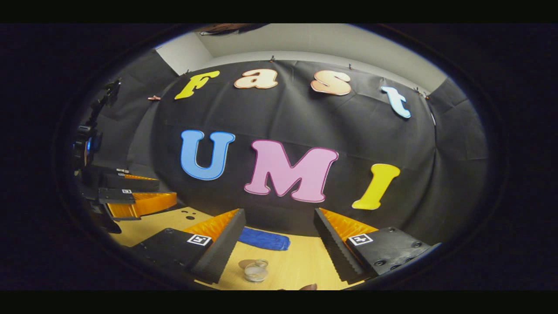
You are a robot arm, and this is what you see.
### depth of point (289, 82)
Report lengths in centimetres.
The z-distance from the camera to point (289, 82) is 51.8 centimetres.

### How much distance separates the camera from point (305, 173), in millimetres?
The z-distance from the camera to point (305, 173) is 573 millimetres.

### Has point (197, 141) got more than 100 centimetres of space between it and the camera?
no

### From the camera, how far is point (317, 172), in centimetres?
Point (317, 172) lies at roughly 56.7 centimetres from the camera.

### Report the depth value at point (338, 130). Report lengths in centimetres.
The distance from the camera to point (338, 130) is 52.7 centimetres.

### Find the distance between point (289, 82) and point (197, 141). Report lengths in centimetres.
The distance separating point (289, 82) and point (197, 141) is roughly 60.6 centimetres.

